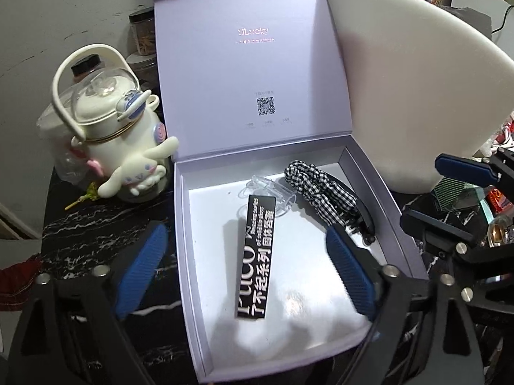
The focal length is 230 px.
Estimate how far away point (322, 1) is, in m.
0.23
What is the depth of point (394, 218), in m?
0.20
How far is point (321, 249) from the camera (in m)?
0.23
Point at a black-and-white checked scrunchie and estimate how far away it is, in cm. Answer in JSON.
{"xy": [321, 191], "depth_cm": 24.2}
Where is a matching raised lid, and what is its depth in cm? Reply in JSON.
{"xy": [248, 61], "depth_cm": 23.2}
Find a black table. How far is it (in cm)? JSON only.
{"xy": [90, 229], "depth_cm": 24.6}
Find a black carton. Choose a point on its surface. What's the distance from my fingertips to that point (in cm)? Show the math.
Where the fingertips would meet: pixel (243, 221), depth ≈ 13.1 cm
Black carton: pixel (257, 257), depth ≈ 18.9 cm
Forward = object depth − fingertip depth = 18.9 − 13.1 = 5.8 cm
Right of the fingertips ≈ 1.3 cm
Down from the fingertips ≈ 5.0 cm
Total distance = √(forward² + right² + down²) = √(5.8² + 1.3² + 5.0²) = 7.8 cm
